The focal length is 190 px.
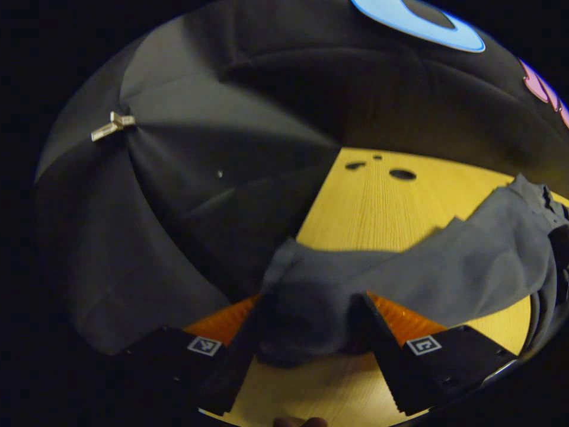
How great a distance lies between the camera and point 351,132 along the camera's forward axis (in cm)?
36.0

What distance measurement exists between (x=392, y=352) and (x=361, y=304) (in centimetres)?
6.9

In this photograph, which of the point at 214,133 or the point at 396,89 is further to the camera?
the point at 214,133

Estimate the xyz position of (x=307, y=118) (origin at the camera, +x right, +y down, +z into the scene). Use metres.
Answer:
(0.042, -0.231, 0.356)

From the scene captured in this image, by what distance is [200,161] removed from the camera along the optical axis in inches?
14.20

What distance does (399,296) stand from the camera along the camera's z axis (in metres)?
0.13

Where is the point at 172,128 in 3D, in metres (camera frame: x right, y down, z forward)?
(-0.235, -0.192, 0.301)

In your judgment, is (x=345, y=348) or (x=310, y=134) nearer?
(x=345, y=348)

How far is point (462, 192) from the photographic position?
0.24 metres

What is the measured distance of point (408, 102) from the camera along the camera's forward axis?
9.55 inches

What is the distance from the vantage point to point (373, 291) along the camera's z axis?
0.452ft

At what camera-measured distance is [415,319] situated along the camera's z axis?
0.08 meters

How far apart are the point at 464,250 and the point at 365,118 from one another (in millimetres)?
325

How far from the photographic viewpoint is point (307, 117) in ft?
1.16

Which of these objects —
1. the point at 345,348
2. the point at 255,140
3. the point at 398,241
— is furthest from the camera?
the point at 255,140

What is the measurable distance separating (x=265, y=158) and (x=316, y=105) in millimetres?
169

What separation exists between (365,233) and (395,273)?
98 millimetres

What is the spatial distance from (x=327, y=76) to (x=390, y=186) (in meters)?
0.27

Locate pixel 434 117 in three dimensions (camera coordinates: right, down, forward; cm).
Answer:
(28.4, -22.4, 24.0)

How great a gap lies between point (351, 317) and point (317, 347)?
3.9 cm

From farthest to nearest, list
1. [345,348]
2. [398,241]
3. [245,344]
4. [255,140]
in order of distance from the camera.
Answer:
[255,140]
[398,241]
[345,348]
[245,344]

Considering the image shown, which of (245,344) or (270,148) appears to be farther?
(270,148)

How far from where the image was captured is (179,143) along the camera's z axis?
0.32 m
